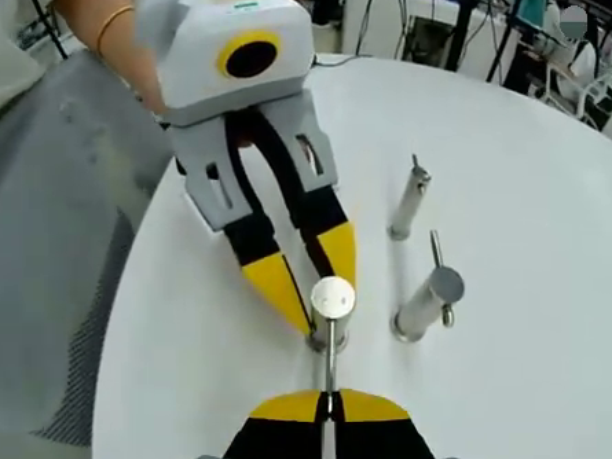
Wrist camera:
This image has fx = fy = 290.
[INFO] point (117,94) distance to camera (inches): 8.8
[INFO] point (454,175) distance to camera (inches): 10.4
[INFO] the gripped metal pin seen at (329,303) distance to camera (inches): 4.6
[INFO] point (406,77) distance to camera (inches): 15.8
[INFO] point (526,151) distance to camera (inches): 12.0
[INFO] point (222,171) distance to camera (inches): 5.6
